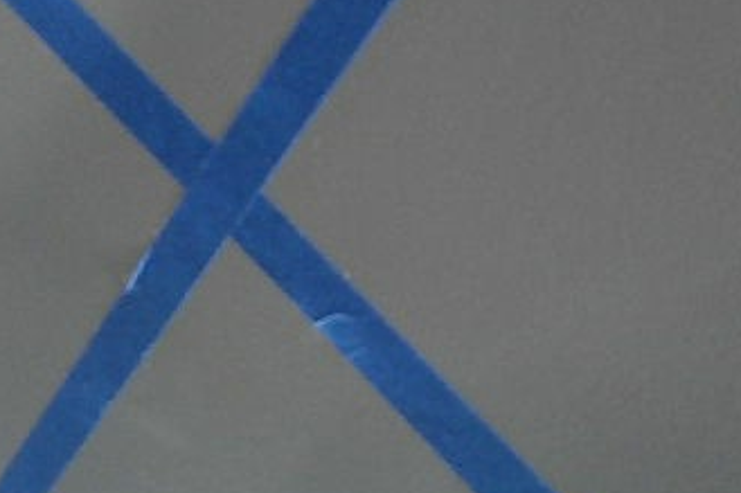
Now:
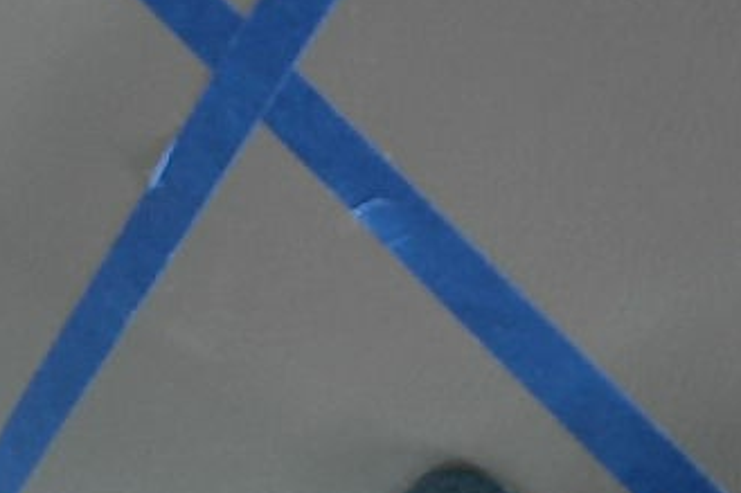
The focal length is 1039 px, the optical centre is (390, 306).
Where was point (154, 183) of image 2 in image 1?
[130, 287]
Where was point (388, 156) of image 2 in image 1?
[347, 276]
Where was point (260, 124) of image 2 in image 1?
[229, 240]
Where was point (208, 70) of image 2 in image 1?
[181, 189]
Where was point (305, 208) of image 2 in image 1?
[270, 318]
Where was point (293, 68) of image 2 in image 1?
[261, 192]
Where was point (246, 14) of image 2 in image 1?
[216, 141]
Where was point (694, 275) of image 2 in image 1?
[624, 398]
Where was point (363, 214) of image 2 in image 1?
[325, 327]
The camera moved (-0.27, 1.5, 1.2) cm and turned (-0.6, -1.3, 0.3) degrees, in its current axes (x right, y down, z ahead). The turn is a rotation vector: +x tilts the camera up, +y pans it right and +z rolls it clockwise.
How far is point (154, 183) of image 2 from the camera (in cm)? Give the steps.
Match in image 1: (130, 287)
Lens distortion: small
Corrected for the turn = (130, 287) rotated by (0.6, 1.3, -0.3) degrees = (155, 278)
Shift in y = 278 - 183 = 95 px
Pixels from centre = 278 - 306 = -28 px
Depth = (focal length * move down - pixels from centre * move ahead) / shift = (1039 * 1.5 - (-28) * 1.2) / 95 = (1558.5 - (-33.6)) / 95 = 1592.1 / 95 = 16.8 cm
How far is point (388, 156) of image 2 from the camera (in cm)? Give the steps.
Match in image 1: (347, 276)
Lens distortion: small
Corrected for the turn = (347, 276) rotated by (0.6, 1.3, -0.3) degrees = (370, 265)
Shift in y = 265 - 156 = 109 px
Pixels from centre = 265 - 306 = -41 px
Depth = (focal length * move down - pixels from centre * move ahead) / shift = (1039 * 1.5 - (-41) * 1.2) / 109 = (1558.5 - (-49.2)) / 109 = 1607.7 / 109 = 14.7 cm
